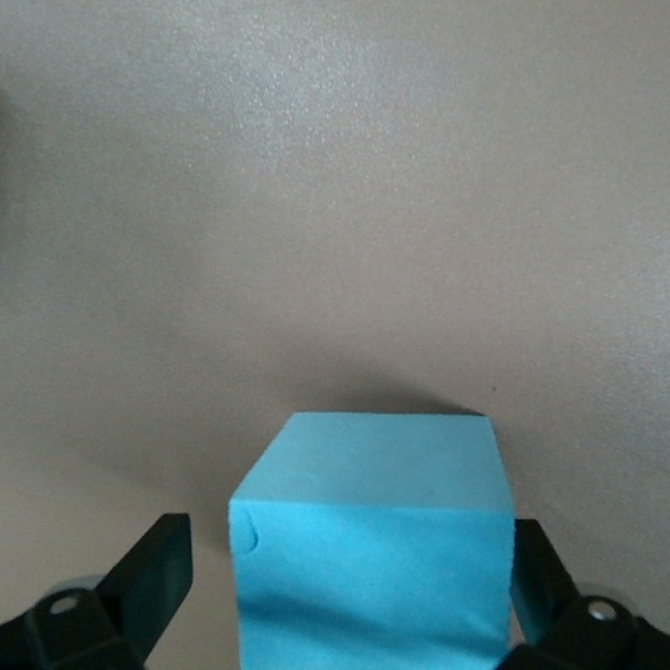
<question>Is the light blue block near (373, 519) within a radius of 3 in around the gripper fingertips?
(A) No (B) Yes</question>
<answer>B</answer>
